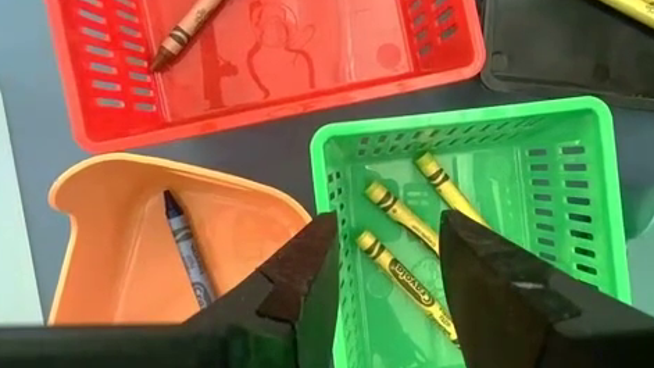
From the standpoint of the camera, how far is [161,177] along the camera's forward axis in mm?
201

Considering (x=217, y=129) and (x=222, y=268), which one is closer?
(x=217, y=129)

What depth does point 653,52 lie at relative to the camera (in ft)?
0.697

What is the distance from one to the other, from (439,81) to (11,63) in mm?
202

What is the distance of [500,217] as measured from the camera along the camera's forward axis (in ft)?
0.718

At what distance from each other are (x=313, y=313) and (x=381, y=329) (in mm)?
160

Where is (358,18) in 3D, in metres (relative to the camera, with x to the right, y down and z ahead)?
(0.015, -0.079, 0.213)

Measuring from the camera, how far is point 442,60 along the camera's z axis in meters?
0.184

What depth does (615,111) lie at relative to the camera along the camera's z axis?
0.217m

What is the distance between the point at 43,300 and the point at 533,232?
0.237 meters

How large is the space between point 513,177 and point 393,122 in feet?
0.292

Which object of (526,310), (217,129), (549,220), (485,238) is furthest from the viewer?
(549,220)

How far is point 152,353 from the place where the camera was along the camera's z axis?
0.036 m

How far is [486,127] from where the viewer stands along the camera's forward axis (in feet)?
0.569

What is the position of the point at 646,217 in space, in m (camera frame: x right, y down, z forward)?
(0.121, 0.013, 0.166)

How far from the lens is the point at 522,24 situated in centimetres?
21.3

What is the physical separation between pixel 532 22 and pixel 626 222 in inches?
4.05

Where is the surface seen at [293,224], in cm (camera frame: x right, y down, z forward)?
(-1.5, 1.9, 21.4)

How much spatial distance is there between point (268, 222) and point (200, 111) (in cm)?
6.2

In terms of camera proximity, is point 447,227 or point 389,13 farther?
point 389,13

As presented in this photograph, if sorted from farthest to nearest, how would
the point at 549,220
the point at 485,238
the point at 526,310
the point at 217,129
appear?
the point at 549,220
the point at 217,129
the point at 485,238
the point at 526,310

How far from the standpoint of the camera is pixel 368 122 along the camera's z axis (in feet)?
0.533
